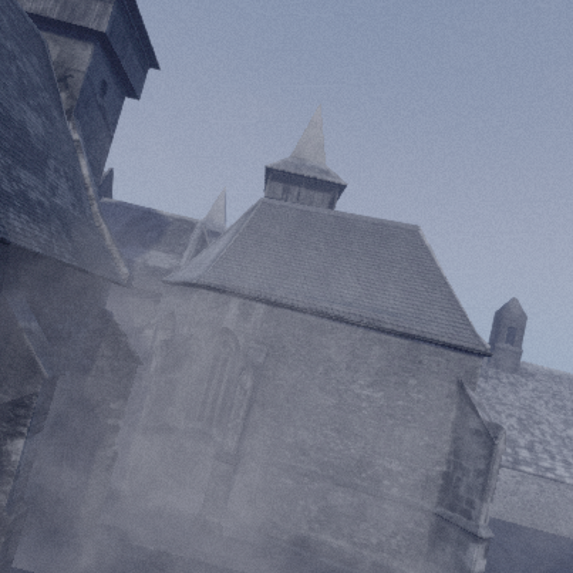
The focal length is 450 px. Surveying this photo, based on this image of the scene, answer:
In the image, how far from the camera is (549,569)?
64.4 ft

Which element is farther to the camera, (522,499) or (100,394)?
(522,499)

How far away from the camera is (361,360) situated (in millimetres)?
15527

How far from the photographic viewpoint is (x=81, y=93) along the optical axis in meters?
13.2

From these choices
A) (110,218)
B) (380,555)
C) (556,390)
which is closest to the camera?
(380,555)

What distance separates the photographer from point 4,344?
781 cm

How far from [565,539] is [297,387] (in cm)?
1961

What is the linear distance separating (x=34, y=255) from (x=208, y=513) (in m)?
10.1

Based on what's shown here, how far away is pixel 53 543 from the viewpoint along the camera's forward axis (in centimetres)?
1107

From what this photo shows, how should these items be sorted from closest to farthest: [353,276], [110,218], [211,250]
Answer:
[353,276], [211,250], [110,218]

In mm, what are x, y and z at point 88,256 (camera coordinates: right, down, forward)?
(-4711, -701, 10430)

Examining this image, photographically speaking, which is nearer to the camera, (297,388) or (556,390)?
(297,388)

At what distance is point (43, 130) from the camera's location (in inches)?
422

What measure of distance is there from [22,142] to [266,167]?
16.3 metres

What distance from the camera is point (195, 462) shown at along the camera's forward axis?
611 inches

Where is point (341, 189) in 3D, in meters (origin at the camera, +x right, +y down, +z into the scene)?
(2.94, -5.33, 25.57)

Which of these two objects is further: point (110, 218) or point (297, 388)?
point (110, 218)

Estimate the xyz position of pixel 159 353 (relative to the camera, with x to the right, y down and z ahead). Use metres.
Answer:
(-4.42, 2.31, 15.34)

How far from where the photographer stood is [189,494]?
15398 mm

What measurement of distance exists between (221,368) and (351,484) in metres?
5.83

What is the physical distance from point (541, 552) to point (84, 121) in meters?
26.1

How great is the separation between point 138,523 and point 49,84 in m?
13.0

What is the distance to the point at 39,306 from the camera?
913 cm
